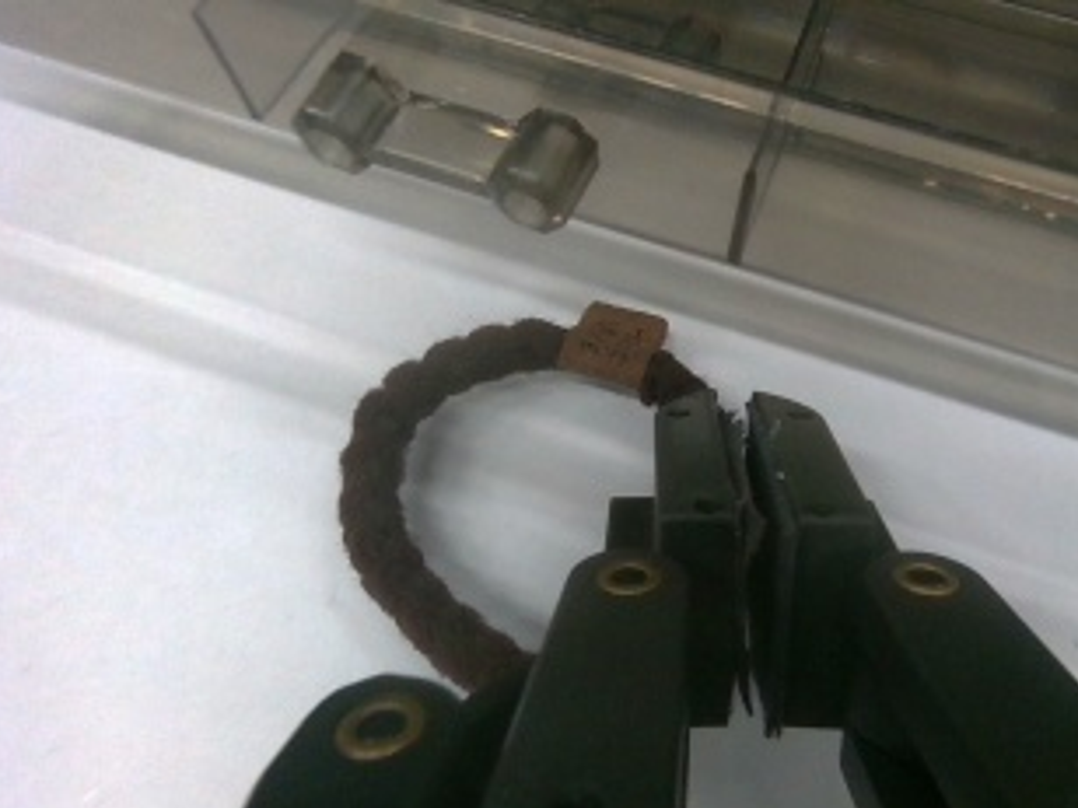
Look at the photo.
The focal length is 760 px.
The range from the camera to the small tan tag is 4.1 inches.
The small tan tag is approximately 0.5 inches in width.
